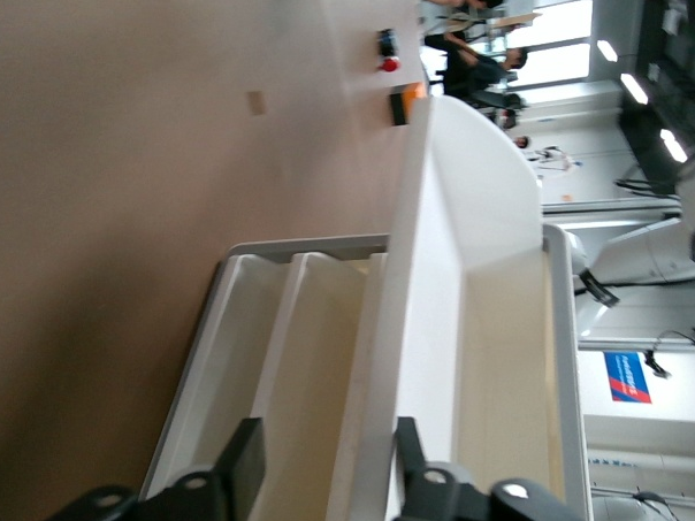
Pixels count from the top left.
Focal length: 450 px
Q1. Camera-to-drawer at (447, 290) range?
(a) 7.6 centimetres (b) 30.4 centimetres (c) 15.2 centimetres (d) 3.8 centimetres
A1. b

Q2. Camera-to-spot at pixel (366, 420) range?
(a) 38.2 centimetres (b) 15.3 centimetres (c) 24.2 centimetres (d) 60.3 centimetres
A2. b

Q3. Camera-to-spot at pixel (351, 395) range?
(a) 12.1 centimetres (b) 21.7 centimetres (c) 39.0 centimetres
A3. b

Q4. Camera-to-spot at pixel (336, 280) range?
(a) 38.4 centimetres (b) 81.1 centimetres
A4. a

